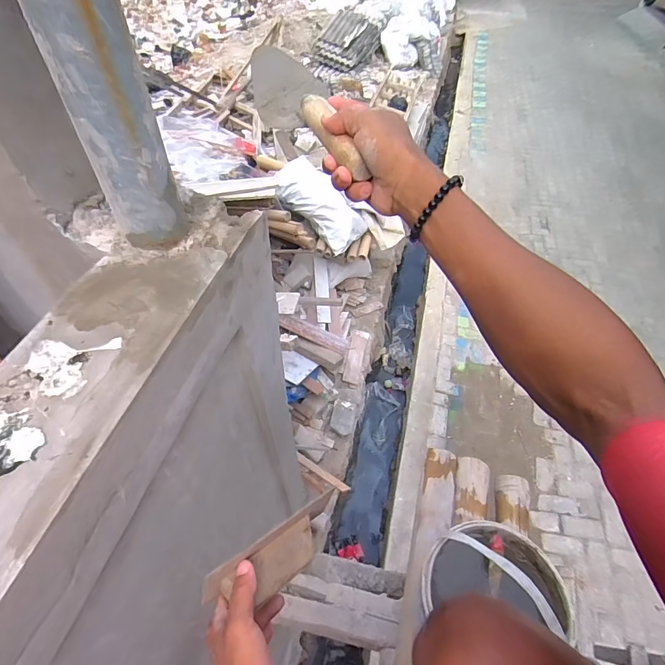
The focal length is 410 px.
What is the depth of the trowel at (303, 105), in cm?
43.9
